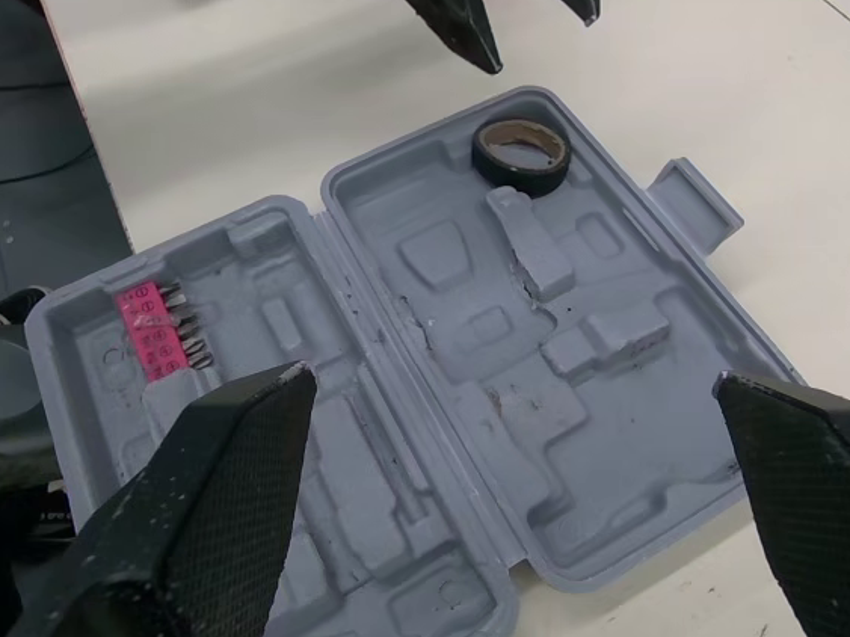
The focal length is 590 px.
If this photo were rotated 180 degrees, would the tape roll end up to the left or right of the pink bit strip?
[A] left
[B] right
A
Keeping the pink bit strip visible while masking the tape roll, from which side of the image should a card slide in: right or left?
[A] right
[B] left
A
If you crop this photo from the top edge downward, is the pink bit strip the last of the two to be cut away, compared with the tape roll?
[A] no
[B] yes
B
If the image were displayed upside down on a monitor, which of the pink bit strip or the tape roll would a viewer see further down the screen?
[A] the pink bit strip
[B] the tape roll
B
